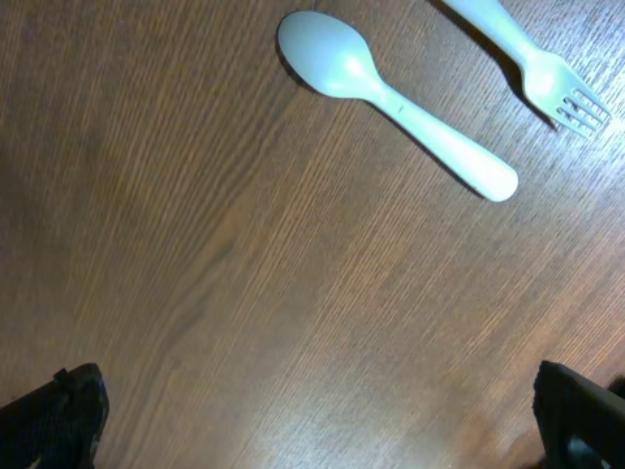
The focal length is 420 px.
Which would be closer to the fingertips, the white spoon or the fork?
the white spoon
